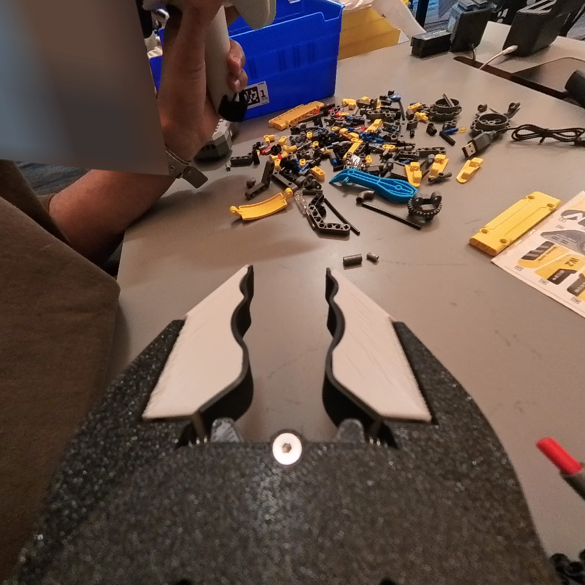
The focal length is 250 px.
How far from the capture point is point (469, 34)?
0.439 meters

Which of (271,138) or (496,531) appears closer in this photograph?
(496,531)

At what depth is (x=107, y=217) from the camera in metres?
0.291

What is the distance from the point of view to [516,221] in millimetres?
212

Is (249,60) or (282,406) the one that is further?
(249,60)

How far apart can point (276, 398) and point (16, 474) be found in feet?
0.460

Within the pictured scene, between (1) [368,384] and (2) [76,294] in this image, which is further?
(2) [76,294]

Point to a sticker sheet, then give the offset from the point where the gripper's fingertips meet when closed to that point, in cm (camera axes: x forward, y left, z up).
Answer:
(551, 269), offset (3.8, -20.1, 0.4)

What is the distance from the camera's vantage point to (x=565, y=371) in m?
0.152

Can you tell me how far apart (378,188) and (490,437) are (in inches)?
9.96

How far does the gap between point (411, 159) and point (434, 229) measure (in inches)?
4.54

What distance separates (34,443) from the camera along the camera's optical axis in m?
0.135

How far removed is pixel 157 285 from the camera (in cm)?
24.1

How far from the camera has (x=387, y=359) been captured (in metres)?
0.077

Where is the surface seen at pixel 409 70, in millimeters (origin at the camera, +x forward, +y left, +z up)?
(443, -210, 400)

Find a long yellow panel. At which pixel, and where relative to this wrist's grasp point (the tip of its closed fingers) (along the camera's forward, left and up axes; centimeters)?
(514, 221), offset (5.9, -19.2, 4.7)

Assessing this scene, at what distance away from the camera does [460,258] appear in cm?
20.8

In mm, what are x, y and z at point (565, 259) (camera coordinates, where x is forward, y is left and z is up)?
(194, -215, 26)

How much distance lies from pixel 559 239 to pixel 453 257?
0.086m
